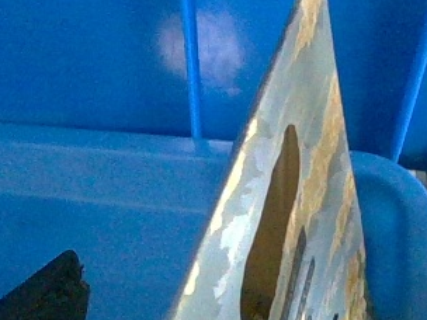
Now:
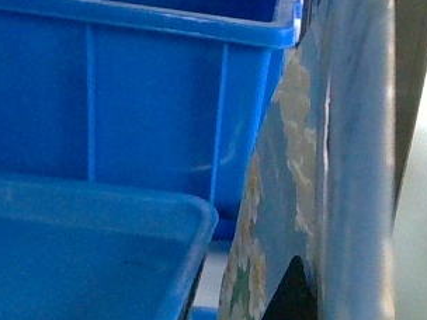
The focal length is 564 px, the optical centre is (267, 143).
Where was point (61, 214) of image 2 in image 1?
[152, 188]
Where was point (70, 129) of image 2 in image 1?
[150, 59]
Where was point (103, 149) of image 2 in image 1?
[210, 87]
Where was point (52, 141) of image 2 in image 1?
[120, 77]
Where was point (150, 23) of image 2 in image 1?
out of view
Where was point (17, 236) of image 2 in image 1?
[92, 235]
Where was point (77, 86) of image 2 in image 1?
out of view
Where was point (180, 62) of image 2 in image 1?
out of view
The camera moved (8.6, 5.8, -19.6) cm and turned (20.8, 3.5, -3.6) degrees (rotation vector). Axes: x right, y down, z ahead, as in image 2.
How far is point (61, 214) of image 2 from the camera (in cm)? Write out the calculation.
In image 1: (152, 188)
Lens distortion: small
Without the rotation = (152, 188) rotated by (-20.8, -3.5, 3.6) degrees = (92, 403)
Disparity in y = 403 - 214 = 189 px
Pixels from centre = 403 - 143 = 260 px
Depth = (focal length * move down - pixels from centre * move ahead) / disparity = (564 * 5.8 - 260 * (-19.6)) / 189 = (3271.2 - (-5096)) / 189 = 8367.2 / 189 = 44.3 cm
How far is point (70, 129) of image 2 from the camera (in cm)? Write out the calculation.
In image 1: (150, 59)
Lens distortion: small
Without the rotation = (150, 59) rotated by (-20.8, -3.5, 3.6) degrees = (111, 258)
Disparity in y = 258 - 129 = 129 px
Pixels from centre = 258 - 143 = 115 px
Depth = (focal length * move down - pixels from centre * move ahead) / disparity = (564 * 5.8 - 115 * (-19.6)) / 129 = (3271.2 - (-2254)) / 129 = 5525.2 / 129 = 42.8 cm
